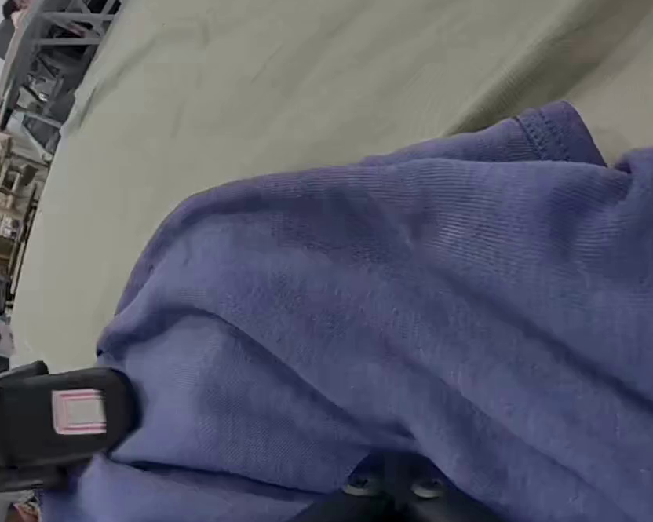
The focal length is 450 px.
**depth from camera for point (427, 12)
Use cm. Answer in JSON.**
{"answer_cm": 15.9}

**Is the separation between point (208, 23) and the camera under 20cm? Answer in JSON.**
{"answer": false}

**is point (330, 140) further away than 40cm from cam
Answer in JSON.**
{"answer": false}

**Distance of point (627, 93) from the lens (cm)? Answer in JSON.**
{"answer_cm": 9.5}

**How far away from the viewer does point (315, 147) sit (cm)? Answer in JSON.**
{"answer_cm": 18.5}

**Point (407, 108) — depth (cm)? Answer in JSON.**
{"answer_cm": 15.1}

